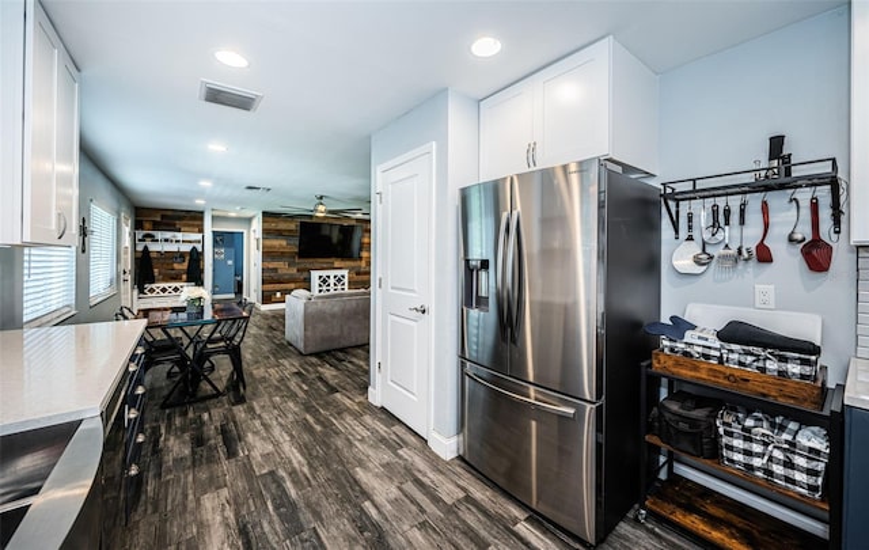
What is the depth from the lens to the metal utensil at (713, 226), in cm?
194.4
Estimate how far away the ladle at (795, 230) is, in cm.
170.3
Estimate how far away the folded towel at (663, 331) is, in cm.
180.8
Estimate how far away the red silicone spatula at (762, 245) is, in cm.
178.6
